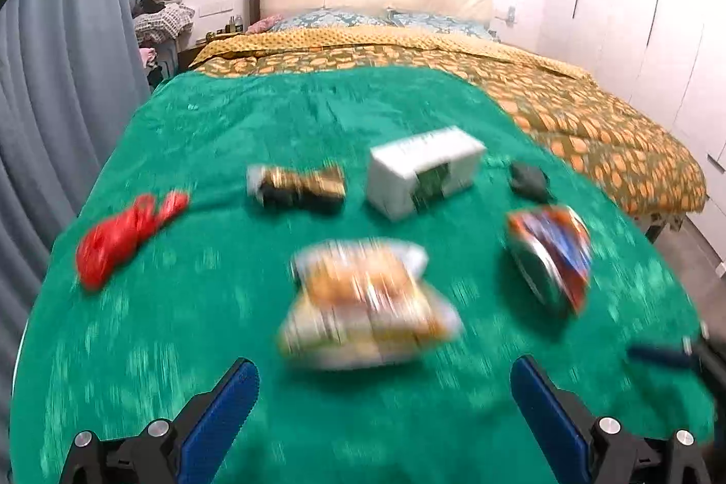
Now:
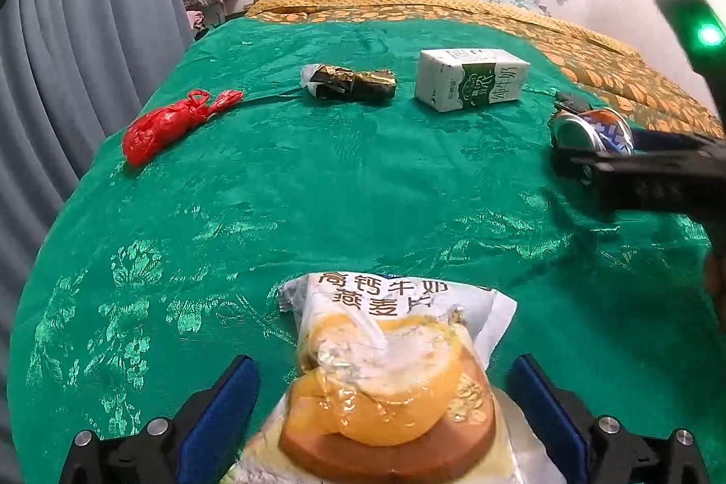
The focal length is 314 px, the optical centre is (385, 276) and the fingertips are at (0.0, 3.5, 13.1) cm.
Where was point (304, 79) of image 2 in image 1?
[248, 185]
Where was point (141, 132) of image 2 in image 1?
[93, 250]
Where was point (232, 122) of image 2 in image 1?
[181, 234]
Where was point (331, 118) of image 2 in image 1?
[280, 237]
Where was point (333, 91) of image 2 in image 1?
[281, 203]
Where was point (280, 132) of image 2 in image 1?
[228, 256]
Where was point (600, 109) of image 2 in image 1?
[556, 195]
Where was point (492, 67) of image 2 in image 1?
[446, 165]
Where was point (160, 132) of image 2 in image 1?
[111, 253]
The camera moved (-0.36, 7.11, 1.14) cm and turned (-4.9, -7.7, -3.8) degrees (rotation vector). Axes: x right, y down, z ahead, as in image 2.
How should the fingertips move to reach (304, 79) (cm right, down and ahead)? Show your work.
In image 1: (248, 185)
Lens distortion: too large to triangulate
Depth ~ 23.0 cm
Right of the camera ~ -7.2 cm
Down from the camera ~ -17.4 cm
Offset = (right, down, depth) - fingertips = (-7.2, -17.4, 23.0) - (0.0, 3.5, 13.1) = (-7.2, -20.9, 9.9) cm
Would the fingertips close on that exact spot? no
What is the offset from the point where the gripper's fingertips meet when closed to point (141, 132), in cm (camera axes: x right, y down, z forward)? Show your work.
In image 1: (93, 250)
Lens distortion: too large to triangulate
Depth ~ 18.4 cm
Right of the camera ~ -20.7 cm
Down from the camera ~ -12.2 cm
Offset = (right, down, depth) - fingertips = (-20.7, -12.2, 18.4) - (0.0, 3.5, 13.1) = (-20.7, -15.7, 5.3) cm
Would the fingertips close on that exact spot? no
